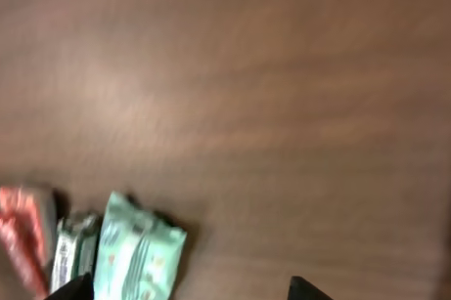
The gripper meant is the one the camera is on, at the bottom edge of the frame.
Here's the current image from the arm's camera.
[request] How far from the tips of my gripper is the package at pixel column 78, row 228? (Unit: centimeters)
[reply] Looks like 21.4 cm.
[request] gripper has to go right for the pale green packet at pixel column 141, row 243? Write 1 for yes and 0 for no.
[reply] 0
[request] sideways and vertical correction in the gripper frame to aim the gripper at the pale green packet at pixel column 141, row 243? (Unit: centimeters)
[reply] Move 3.8 cm to the left and 7.7 cm down.
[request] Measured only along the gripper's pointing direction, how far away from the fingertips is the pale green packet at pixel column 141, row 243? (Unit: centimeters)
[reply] Approx. 12.6 cm.
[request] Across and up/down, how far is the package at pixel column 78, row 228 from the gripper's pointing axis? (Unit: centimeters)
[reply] The in-plane displacement from the gripper axis to the package at pixel column 78, row 228 amounts to 10.0 cm to the left and 9.0 cm down.
